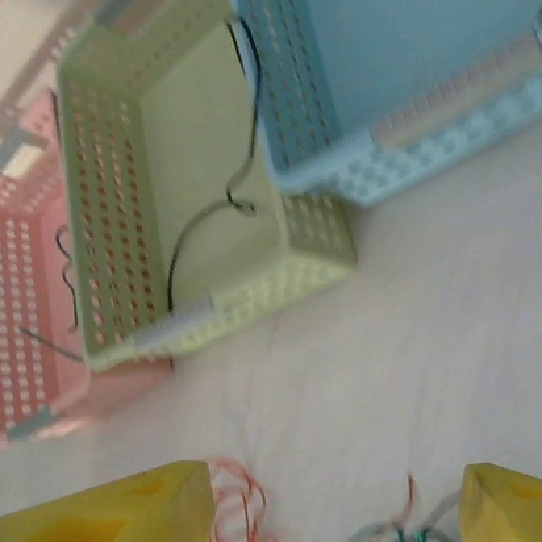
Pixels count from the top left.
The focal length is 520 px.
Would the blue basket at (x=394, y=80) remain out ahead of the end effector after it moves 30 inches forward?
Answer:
no
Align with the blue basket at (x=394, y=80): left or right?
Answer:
right
